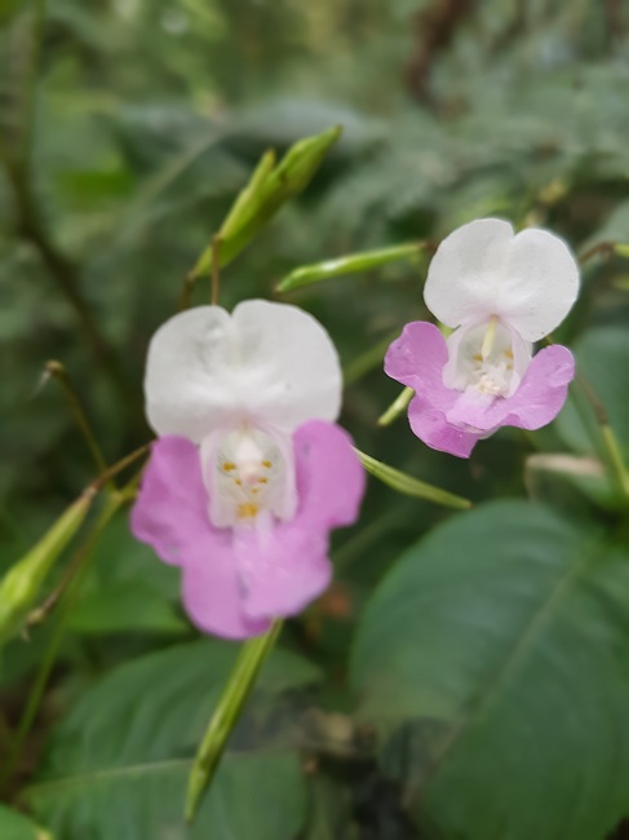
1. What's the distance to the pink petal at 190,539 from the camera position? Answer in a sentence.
Seen from the camera, the pink petal at 190,539 lies at a depth of 136 mm.
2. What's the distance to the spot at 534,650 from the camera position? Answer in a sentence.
Seen from the camera, the spot at 534,650 lies at a depth of 185 mm.
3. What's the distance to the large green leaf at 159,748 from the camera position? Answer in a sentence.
Seen from the camera, the large green leaf at 159,748 lies at a depth of 191 mm.
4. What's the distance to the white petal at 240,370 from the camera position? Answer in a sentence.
Seen from the camera, the white petal at 240,370 lies at a depth of 141 mm.
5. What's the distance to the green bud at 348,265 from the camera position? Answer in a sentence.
Seen from the camera, the green bud at 348,265 lies at a depth of 165 mm.
